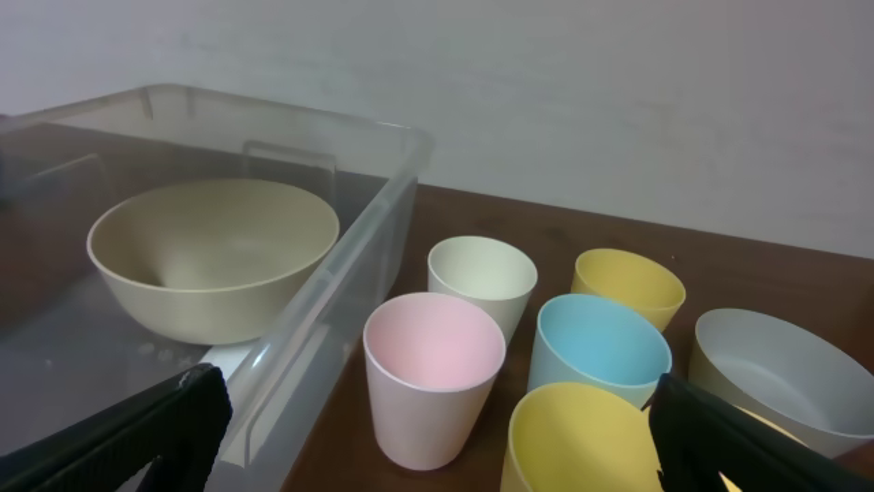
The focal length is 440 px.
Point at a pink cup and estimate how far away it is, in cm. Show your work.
Location: (434, 349)
Endpoints: (429, 293), (446, 463)
Size in the image = √((446 - 429)² + (463 - 293)²) = 171 px
Physical size ≈ 10.0 cm
Depth = focal length · physical size / size in the image = 440 · 10.0 / 171 = 25.7 cm
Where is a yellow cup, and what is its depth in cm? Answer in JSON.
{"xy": [617, 275], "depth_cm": 35.1}
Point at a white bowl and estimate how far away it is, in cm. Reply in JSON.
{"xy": [208, 248], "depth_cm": 37.8}
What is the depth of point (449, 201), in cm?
59.4
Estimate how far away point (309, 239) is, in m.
0.37
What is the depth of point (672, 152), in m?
0.56
